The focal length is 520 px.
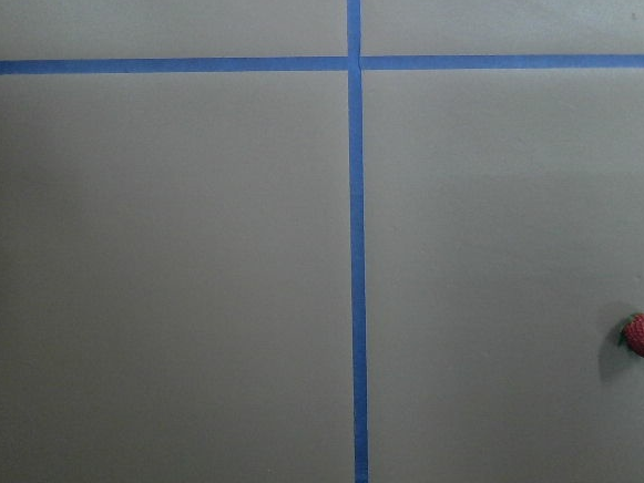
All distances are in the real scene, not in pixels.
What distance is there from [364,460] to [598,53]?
0.338m

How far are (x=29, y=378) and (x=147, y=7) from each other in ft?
0.906

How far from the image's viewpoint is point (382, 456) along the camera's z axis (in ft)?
1.228

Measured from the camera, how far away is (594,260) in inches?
14.80

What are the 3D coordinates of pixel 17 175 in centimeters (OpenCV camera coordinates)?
(-21.5, -4.6, 35.8)

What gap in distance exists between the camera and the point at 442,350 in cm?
37.3

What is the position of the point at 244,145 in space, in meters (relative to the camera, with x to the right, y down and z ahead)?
(-0.055, -0.068, 0.364)

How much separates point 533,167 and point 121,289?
30.7cm

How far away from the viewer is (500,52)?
1.210 ft

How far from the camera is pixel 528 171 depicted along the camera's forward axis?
37.2 cm

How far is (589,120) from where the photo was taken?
372mm

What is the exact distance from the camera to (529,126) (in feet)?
1.216

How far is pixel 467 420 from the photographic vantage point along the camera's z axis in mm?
375

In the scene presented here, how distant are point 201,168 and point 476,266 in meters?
0.208

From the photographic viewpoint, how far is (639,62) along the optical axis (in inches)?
14.67

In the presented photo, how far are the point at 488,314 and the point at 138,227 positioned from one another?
258mm

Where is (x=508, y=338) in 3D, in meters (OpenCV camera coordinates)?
(0.134, 0.070, 0.375)

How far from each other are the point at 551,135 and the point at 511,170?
0.038m
